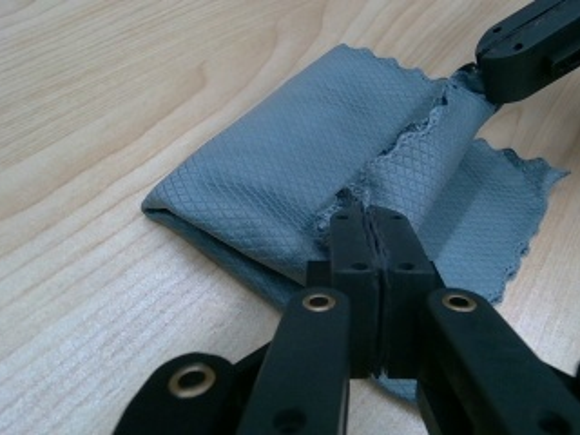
What distance is the cloth at [305, 171] from the camera at? (in cm)
=> Around 13.7 centimetres.
i need the depth for pixel [69, 193]
(in cm)
=> Somewhere near 14.5 centimetres.
Tell me the distance between the camera and pixel [158, 200]. (in cm)
=> That's 12.6 centimetres.
